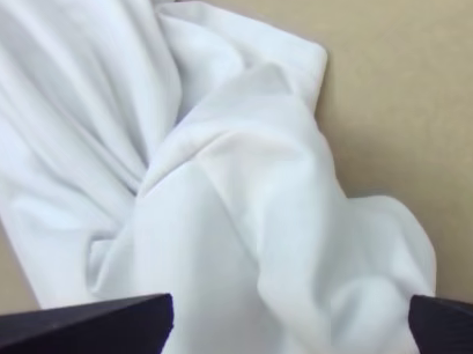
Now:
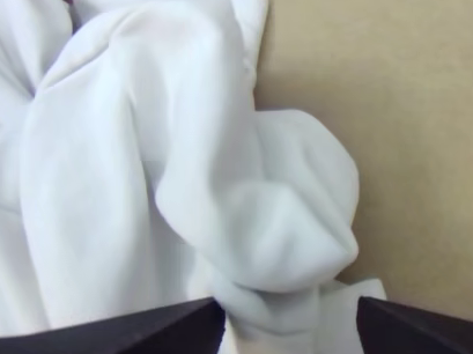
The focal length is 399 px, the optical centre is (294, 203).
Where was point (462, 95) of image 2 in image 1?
out of view
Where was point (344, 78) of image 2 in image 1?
[389, 121]
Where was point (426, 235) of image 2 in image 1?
[456, 263]
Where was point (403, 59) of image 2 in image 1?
[441, 106]
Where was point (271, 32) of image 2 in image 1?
[325, 77]
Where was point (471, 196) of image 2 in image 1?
out of view
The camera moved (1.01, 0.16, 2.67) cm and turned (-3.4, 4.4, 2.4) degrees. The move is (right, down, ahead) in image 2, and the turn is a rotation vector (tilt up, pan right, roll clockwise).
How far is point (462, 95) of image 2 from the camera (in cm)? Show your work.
Match in image 1: out of view, so can't triangulate
Depth ~ 18.5 cm
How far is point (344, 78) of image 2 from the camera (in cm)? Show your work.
Match in image 1: (389, 121)
Lens distortion: too large to triangulate
Depth ~ 18.9 cm
